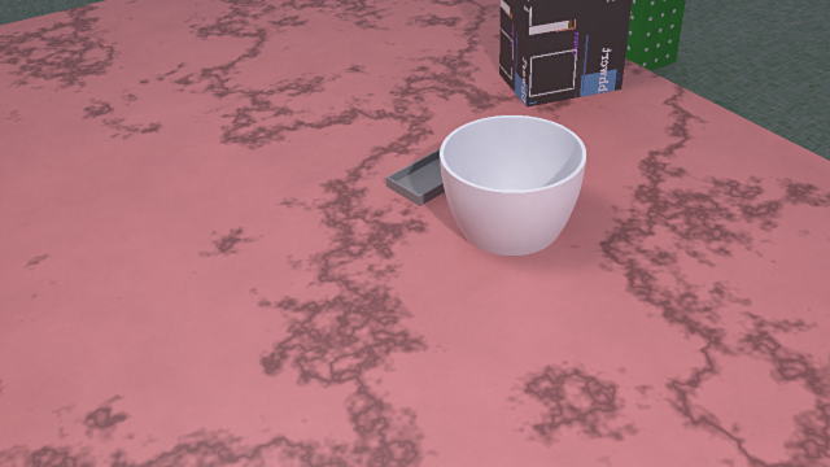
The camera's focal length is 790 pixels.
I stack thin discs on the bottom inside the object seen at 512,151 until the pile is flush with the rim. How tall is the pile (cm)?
approximately 6.0 cm
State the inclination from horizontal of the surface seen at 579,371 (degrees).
approximately 0°
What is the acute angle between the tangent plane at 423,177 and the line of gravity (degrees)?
approximately 90°
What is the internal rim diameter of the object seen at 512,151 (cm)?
approximately 10.0 cm
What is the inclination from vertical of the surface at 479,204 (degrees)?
approximately 5°
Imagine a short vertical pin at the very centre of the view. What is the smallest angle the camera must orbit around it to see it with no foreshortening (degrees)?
approximately 38°
